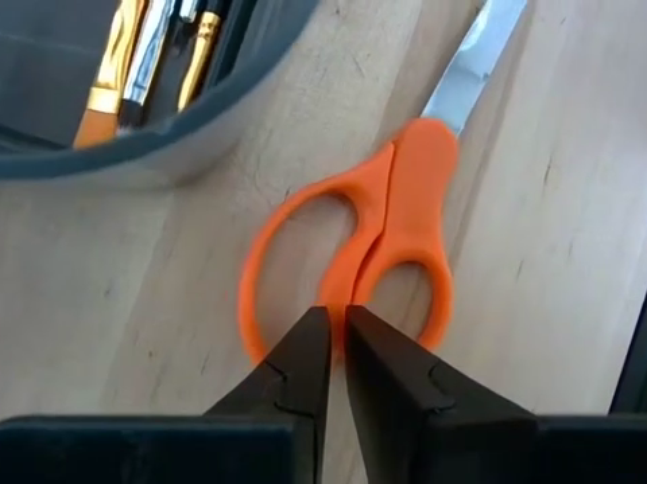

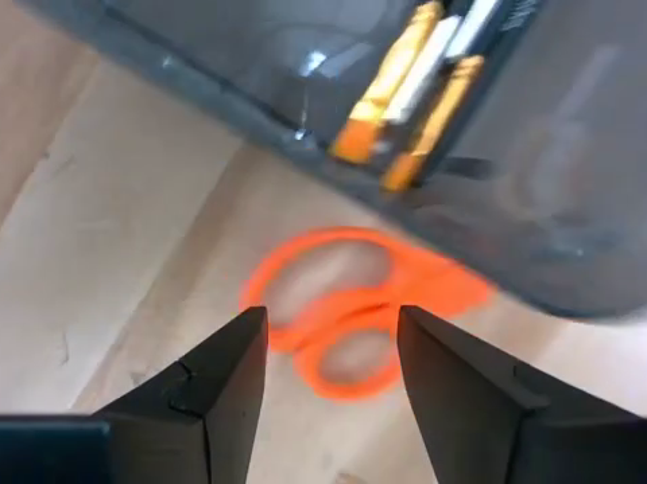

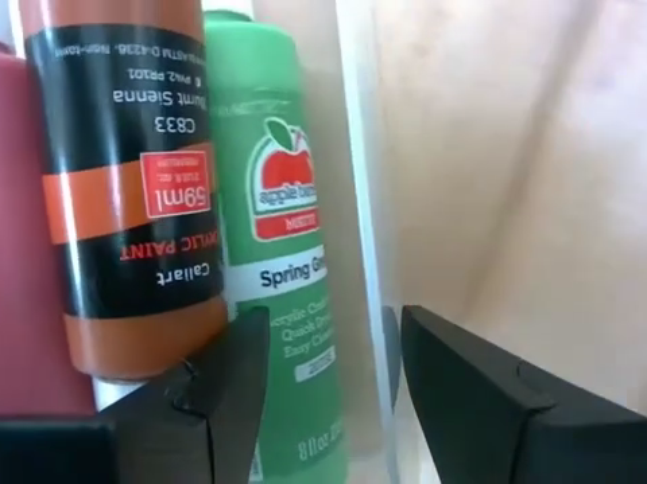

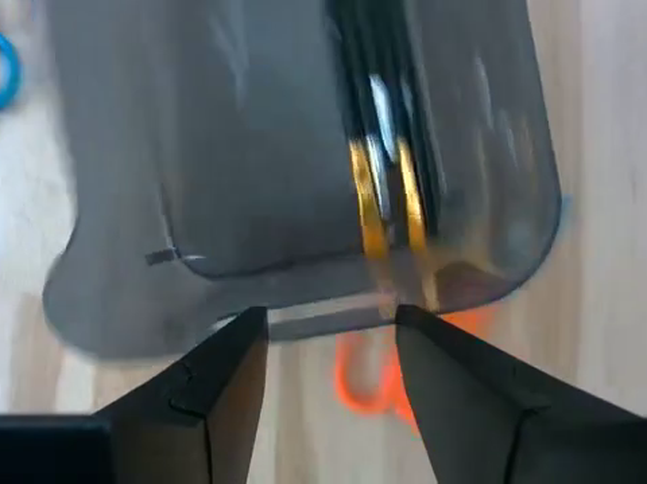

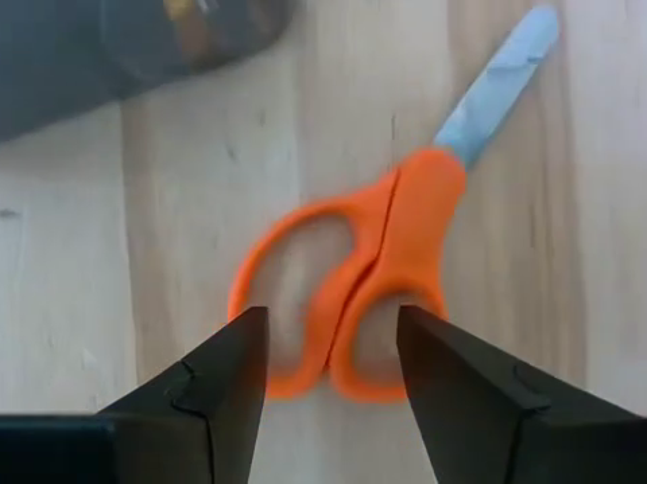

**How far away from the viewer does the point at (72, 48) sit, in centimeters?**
around 10.9 cm

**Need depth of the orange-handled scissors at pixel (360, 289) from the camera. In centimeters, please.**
around 11.2 cm

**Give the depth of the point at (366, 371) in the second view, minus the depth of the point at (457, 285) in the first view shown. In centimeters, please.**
2.3 cm

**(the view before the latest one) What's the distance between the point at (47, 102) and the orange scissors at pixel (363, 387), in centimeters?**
around 19.8 cm

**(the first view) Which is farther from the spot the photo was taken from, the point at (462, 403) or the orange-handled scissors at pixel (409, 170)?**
the orange-handled scissors at pixel (409, 170)

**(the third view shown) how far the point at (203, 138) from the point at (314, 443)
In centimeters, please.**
around 8.4 cm

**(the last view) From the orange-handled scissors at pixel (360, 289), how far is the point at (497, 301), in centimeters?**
around 4.1 cm

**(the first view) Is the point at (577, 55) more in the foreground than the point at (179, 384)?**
nope

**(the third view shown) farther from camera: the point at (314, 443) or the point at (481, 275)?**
the point at (481, 275)

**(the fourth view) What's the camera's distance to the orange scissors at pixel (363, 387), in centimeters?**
around 18.8 cm

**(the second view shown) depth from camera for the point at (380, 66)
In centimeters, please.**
around 12.5 cm

